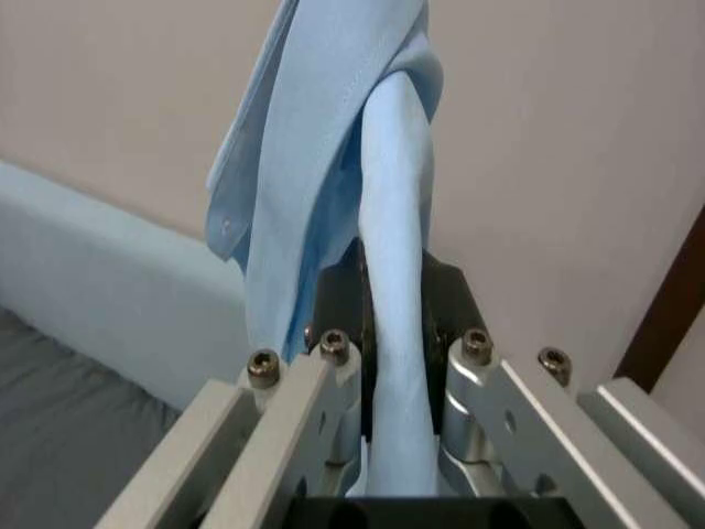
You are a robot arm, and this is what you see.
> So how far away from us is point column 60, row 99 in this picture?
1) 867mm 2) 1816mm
1
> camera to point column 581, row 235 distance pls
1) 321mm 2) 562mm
2
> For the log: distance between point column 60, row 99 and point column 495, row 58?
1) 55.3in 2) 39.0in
2
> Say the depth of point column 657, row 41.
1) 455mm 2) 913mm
1
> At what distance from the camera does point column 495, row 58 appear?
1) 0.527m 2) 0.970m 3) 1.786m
1
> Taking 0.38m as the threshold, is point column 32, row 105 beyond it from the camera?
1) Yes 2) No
1
